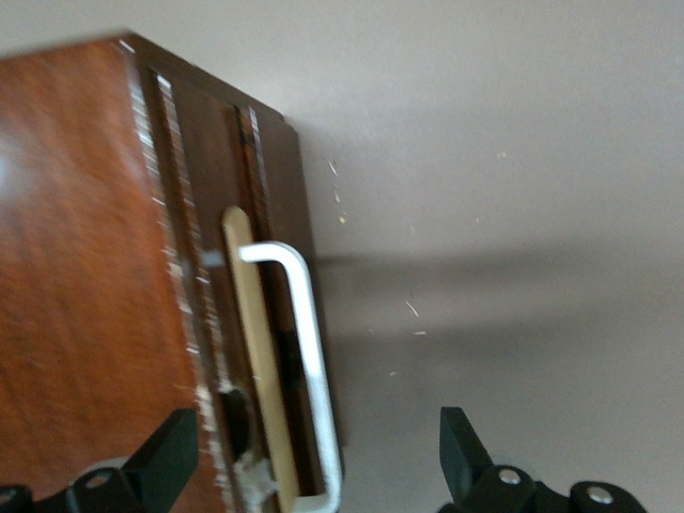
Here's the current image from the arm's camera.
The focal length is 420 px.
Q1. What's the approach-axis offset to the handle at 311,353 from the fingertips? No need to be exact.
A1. Approx. 6 centimeters.

